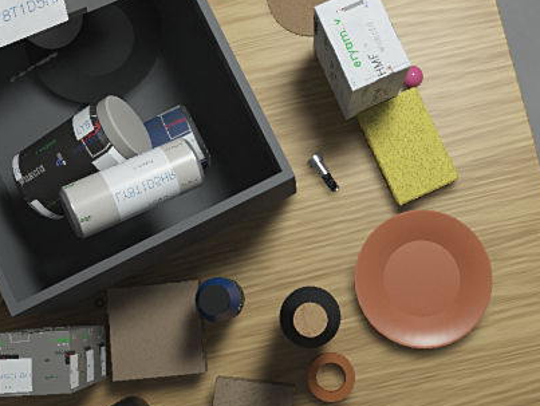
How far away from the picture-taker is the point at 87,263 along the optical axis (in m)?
1.136

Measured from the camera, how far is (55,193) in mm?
1009

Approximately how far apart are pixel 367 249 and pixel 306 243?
0.071 meters

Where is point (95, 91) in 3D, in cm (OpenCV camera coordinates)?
(-19.7, -12.6, 113.8)

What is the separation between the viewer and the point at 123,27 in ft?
3.786

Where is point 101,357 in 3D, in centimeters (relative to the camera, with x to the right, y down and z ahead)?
(-18.3, 16.7, 110.4)

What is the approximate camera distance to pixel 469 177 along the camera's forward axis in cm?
113.2

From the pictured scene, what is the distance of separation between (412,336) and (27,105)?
50.6 centimetres

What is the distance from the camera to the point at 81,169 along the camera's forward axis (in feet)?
3.267

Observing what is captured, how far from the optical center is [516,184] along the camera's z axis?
1.129 m

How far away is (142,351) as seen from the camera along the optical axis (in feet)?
3.593

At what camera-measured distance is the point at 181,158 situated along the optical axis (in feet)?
3.203

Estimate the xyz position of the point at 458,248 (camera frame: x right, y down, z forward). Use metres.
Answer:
(0.209, 0.051, 1.116)

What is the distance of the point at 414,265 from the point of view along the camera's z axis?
1121mm
